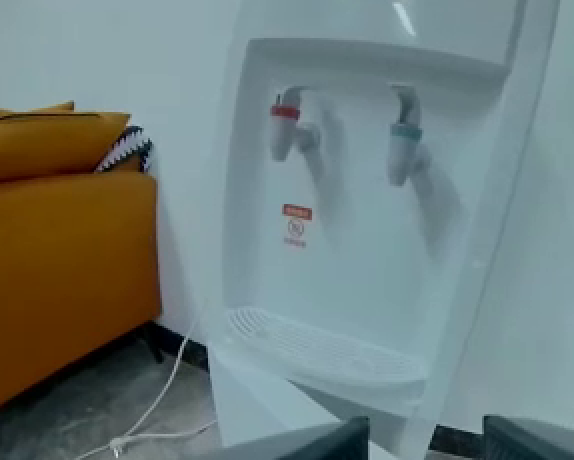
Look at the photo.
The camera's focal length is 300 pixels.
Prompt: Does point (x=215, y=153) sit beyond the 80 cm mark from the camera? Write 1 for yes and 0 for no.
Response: 0

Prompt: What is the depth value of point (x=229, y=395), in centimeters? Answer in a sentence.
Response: From the viewpoint of this photo, point (x=229, y=395) is 39.8 cm away.

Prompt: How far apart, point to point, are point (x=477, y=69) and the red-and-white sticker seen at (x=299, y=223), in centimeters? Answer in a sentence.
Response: The straight-line distance between point (x=477, y=69) and the red-and-white sticker seen at (x=299, y=223) is 22.2 cm.

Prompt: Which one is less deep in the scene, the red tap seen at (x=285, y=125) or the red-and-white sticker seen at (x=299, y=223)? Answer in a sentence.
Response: Weighing the red tap seen at (x=285, y=125) against the red-and-white sticker seen at (x=299, y=223) for camera distance, the nearer is the red tap.

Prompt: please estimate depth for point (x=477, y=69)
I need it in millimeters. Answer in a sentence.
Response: From the lens, point (x=477, y=69) is about 192 mm away.

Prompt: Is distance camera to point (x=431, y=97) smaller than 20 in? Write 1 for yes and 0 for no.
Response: 1

